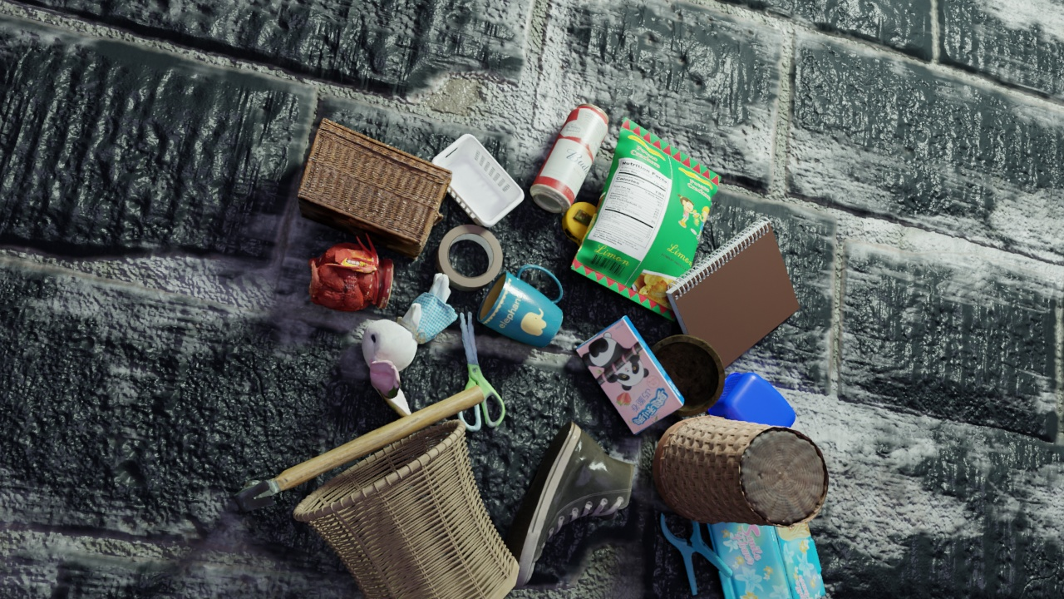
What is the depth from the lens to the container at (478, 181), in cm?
112.7
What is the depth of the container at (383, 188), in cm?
105.4
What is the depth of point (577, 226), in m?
1.155
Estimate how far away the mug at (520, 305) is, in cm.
108.8
